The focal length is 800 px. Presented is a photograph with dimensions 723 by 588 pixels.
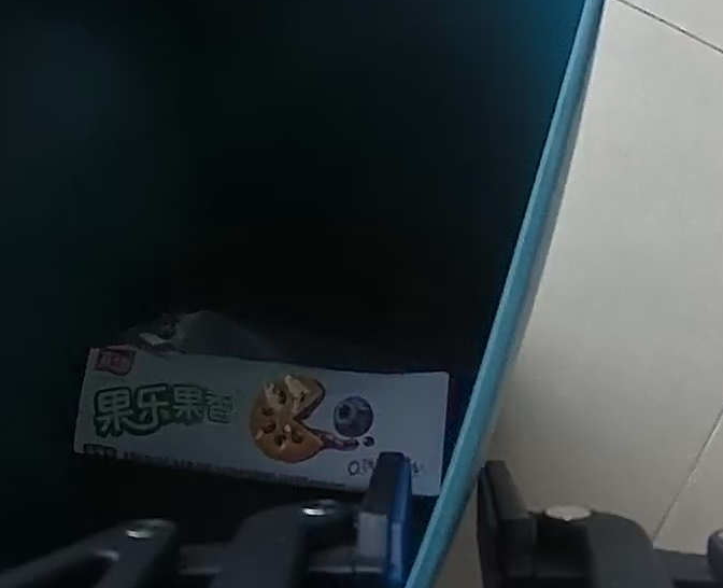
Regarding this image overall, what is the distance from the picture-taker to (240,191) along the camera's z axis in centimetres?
29.1

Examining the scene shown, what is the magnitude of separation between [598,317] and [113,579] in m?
0.326

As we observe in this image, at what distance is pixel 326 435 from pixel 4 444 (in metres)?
0.122

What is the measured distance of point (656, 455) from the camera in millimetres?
343

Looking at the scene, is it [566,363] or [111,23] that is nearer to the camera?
[111,23]

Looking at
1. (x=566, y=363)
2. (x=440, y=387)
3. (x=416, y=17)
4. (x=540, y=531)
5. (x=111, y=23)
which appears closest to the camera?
(x=540, y=531)

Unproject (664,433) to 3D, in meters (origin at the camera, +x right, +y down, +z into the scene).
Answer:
(0.138, 0.065, 0.346)

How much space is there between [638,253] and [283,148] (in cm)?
20.6

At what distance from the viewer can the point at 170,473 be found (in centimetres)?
31.0

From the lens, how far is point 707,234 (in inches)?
15.00

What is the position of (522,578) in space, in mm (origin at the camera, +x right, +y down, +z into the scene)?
(20, 36, 95)

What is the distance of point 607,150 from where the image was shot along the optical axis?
0.406 meters

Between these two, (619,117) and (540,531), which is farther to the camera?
(619,117)

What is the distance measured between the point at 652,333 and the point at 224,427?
0.669ft

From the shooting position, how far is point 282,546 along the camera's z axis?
88 millimetres

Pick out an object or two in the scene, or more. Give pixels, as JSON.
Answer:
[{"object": "cookie box", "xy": [260, 417]}]

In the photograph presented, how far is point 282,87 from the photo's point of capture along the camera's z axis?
0.232 m

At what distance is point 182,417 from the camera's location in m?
0.310
